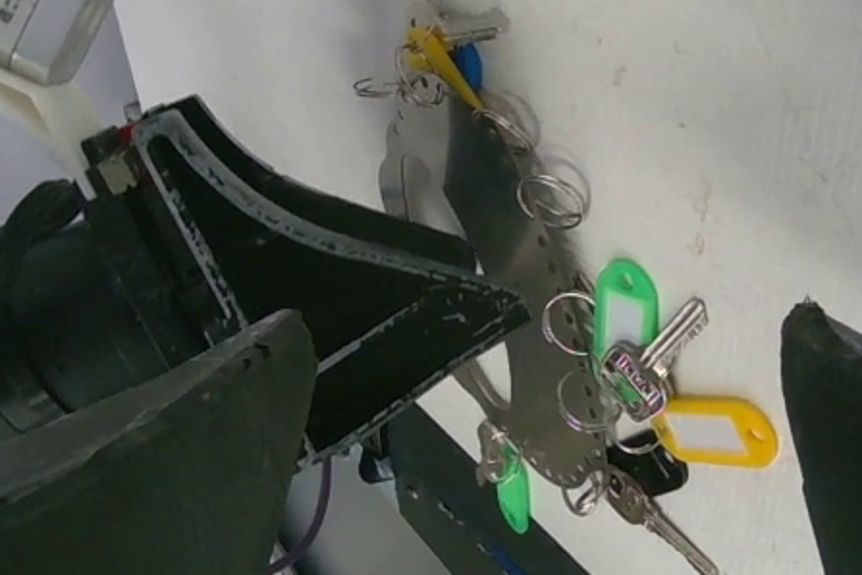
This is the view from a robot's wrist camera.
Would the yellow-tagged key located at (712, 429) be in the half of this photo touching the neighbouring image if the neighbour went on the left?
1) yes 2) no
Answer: 2
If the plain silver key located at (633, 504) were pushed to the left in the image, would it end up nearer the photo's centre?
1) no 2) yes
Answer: 2
